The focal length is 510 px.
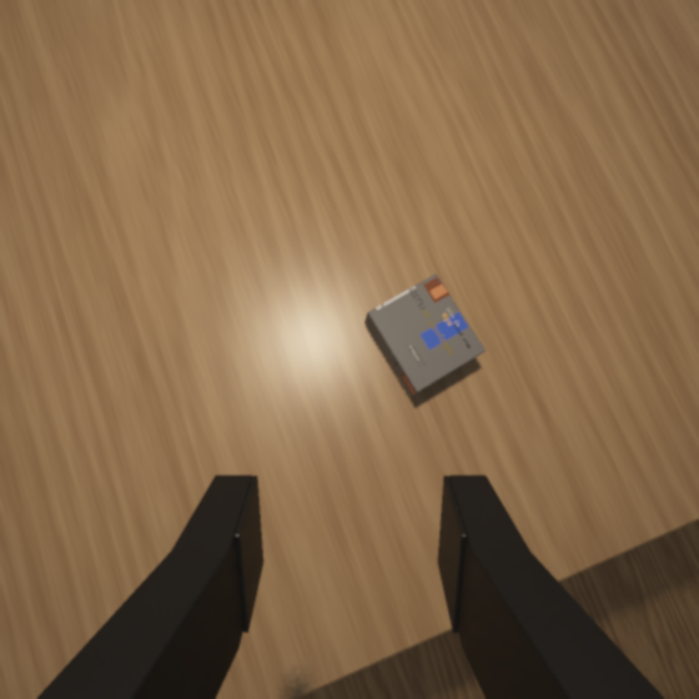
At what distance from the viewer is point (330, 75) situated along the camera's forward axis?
1.419ft

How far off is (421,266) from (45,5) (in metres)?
0.388

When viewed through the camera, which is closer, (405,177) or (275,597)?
(275,597)

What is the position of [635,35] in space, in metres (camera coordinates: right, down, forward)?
(0.257, -0.281, 0.457)

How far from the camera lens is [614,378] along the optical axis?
15.43 inches

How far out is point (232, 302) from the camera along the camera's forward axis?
0.389m

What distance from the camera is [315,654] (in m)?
0.343

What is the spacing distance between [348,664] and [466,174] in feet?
1.238

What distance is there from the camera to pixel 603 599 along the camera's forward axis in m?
1.014

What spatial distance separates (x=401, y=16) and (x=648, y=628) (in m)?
1.150

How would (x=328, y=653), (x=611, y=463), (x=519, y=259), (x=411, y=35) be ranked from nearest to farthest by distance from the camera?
(x=328, y=653)
(x=611, y=463)
(x=519, y=259)
(x=411, y=35)

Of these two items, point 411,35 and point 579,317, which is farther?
point 411,35

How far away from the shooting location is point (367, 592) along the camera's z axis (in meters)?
0.352

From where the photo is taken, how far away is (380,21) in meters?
0.446

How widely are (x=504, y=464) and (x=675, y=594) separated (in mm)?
938

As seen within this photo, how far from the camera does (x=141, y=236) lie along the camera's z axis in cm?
39.6

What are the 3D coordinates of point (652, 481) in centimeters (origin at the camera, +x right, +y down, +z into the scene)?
(22.4, 9.8, 37.8)
